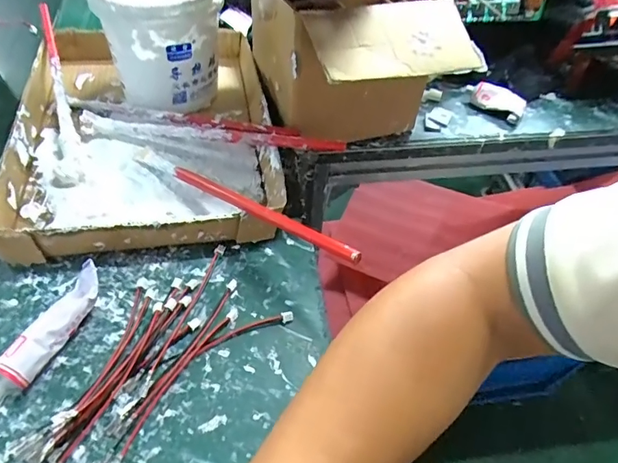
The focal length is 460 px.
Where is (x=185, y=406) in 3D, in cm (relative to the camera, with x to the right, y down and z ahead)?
(-8.2, 11.8, 30.3)

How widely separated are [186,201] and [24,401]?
0.658 ft

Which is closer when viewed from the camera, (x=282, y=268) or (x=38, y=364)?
(x=38, y=364)

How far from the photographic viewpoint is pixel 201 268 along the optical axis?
377mm

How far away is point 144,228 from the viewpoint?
1.182 ft

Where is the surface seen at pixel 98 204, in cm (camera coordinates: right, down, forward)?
(-18.7, -2.4, 40.6)

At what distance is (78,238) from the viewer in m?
0.357

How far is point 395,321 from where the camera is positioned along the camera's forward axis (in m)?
0.234

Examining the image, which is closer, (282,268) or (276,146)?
(282,268)

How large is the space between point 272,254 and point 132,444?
0.576 ft

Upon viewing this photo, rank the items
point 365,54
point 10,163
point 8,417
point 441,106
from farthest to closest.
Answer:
point 441,106 > point 10,163 > point 365,54 > point 8,417

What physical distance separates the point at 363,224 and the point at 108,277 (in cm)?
67.8

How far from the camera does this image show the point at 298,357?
1.091 feet

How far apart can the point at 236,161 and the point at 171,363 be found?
216 mm

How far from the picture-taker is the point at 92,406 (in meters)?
0.290

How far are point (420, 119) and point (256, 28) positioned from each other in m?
0.207

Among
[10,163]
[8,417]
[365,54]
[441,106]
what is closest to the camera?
[8,417]

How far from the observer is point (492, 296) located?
0.238 m

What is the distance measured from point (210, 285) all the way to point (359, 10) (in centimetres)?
24.7

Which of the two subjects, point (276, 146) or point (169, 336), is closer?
point (169, 336)

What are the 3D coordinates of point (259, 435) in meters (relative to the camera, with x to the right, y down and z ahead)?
(-0.032, 0.133, 0.296)

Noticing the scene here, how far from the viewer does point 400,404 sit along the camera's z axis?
0.708ft

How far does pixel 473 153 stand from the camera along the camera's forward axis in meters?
0.517
